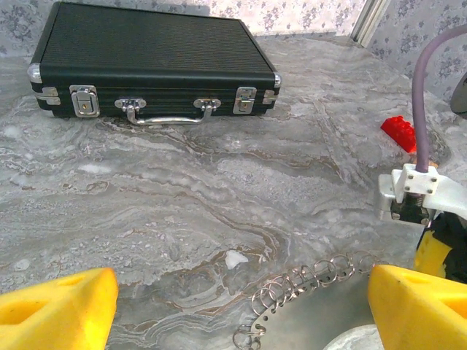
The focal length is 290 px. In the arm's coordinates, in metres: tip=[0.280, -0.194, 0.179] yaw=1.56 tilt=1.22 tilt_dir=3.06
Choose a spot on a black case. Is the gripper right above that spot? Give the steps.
Black case: pixel (147, 67)
Going straight down, the gripper lands: below the picture
Gap right in the picture ≈ -0.097 m
Gap up in the picture ≈ 0.285 m
Picture right, in the arm's axes = (cos(yaw), sin(yaw)) = (cos(1.56), sin(1.56)) = (0.011, 1.000)
Picture up, in the arm's axes = (-sin(yaw), cos(yaw)) = (-1.000, 0.011)
Move = gap right × picture right + gap up × picture up = -0.097 × (0.011, 1.000) + 0.285 × (-1.000, 0.011) = (-0.286, -0.094) m
Target = tip + move = (0.280, -0.194) + (-0.286, -0.094) = (-0.006, -0.288) m
Length of the move = √((-0.286)² + (-0.094)²) = 0.301 m
Lined up (within 0.02 m)? 0.301 ≥ 0.02, so no
